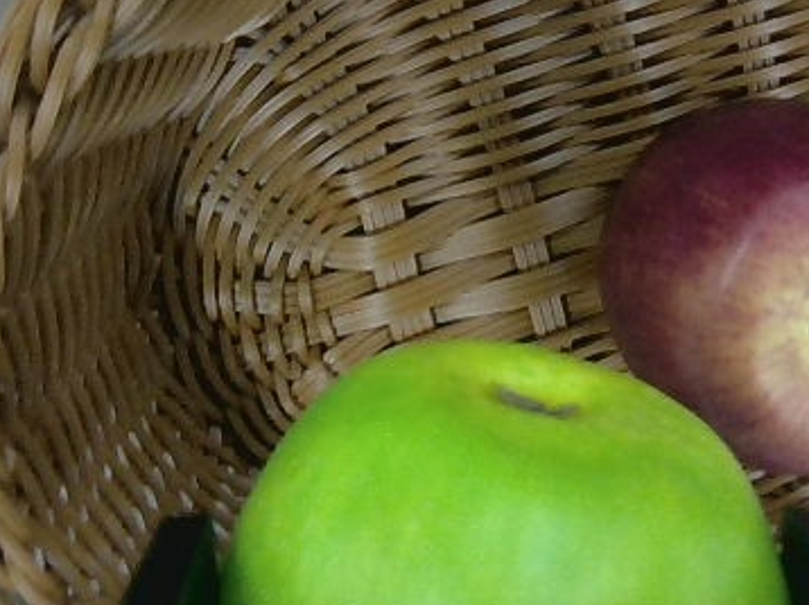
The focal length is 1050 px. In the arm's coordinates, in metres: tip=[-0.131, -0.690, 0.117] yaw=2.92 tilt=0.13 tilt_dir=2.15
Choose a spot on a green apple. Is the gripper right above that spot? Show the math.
Green apple: at (502, 551)
Spot straight below the gripper: (493, 545)
Error right in the picture ≈ -0.003 m
Error up in the picture ≈ 0.015 m
Picture right, in the arm's axes = (cos(yaw), sin(yaw)) = (cos(2.92), sin(2.92)) = (-0.976, 0.220)
Picture up, in the arm's axes = (-sin(yaw), cos(yaw)) = (-0.220, -0.976)
Move = error right × picture right + error up × picture up = -0.003 × (-0.976, 0.220) + 0.015 × (-0.220, -0.976) = (0.000, -0.015) m
Goal = tip + move = (-0.131, -0.690) + (0.000, -0.015) = (-0.131, -0.705) m
Distance to move = √(0.000² + (-0.015)²) = 0.015 m
Lined up (within 0.02 m)? 0.015 < 0.02, so yes
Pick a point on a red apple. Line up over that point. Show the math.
Red apple: at (807, 281)
Spot straight below the gripper: (493, 545)
Error right in the picture ≈ 0.063 m
Error up in the picture ≈ 0.029 m
Picture right, in the arm's axes = (cos(yaw), sin(yaw)) = (cos(2.92), sin(2.92)) = (-0.976, 0.220)
Picture up, in the arm's axes = (-sin(yaw), cos(yaw)) = (-0.220, -0.976)
Move = error right × picture right + error up × picture up = 0.063 × (-0.976, 0.220) + 0.029 × (-0.220, -0.976) = (-0.068, -0.014) m
Goal = tip + move = (-0.131, -0.690) + (-0.068, -0.014) = (-0.199, -0.704) m
Distance to move = √((-0.068)² + (-0.014)²) = 0.069 m
Lined up before the move (within 0.02 m)? 0.069 ≥ 0.02, so no
